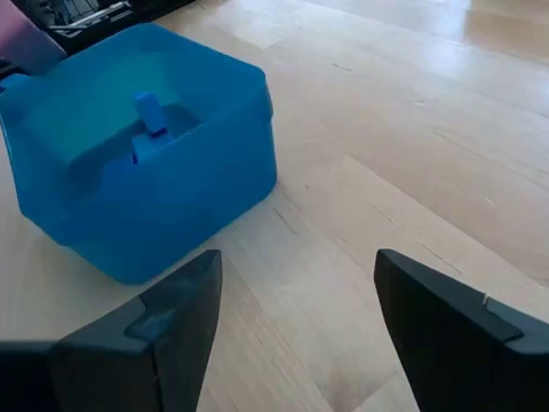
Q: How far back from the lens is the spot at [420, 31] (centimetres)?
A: 31.4 centimetres
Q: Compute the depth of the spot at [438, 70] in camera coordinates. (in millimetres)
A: 267 millimetres
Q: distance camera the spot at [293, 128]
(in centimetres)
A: 26.5 centimetres
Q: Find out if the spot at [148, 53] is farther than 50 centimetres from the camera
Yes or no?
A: no
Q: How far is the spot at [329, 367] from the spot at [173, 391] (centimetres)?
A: 9.4 centimetres
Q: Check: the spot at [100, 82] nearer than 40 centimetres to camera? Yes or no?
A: yes
